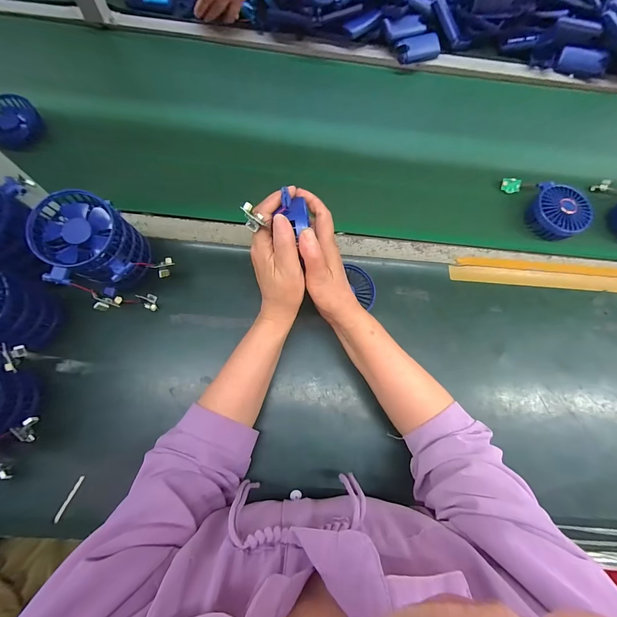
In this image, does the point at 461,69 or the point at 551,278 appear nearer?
the point at 551,278

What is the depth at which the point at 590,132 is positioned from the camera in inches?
27.66

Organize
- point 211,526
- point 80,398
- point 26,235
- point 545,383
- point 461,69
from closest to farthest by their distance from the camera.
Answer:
1. point 211,526
2. point 26,235
3. point 80,398
4. point 545,383
5. point 461,69

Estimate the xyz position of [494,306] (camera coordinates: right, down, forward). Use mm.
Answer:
(286, -3, 481)

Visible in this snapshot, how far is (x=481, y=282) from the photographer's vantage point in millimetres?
491

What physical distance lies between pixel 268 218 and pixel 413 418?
27.5 cm

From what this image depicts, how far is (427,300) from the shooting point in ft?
1.56

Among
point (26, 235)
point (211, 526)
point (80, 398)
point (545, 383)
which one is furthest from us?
point (545, 383)

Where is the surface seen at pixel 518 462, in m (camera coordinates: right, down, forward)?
(0.288, 0.211, 0.430)

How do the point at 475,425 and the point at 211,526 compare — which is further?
the point at 475,425

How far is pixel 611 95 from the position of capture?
25.42 inches

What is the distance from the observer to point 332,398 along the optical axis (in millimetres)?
436

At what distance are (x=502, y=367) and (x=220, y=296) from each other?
0.46 meters

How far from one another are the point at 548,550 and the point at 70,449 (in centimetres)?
51.9

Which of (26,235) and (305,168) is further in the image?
(305,168)

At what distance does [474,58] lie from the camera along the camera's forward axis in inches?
23.86

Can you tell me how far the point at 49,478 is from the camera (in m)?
0.41

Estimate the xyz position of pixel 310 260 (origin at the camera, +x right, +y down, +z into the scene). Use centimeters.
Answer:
(0.2, -4.9, 32.4)

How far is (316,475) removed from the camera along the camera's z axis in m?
0.41

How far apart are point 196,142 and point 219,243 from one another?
0.21 metres

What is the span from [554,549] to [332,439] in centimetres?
25.7

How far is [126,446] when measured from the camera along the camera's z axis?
503 mm

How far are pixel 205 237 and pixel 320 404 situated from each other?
301 mm
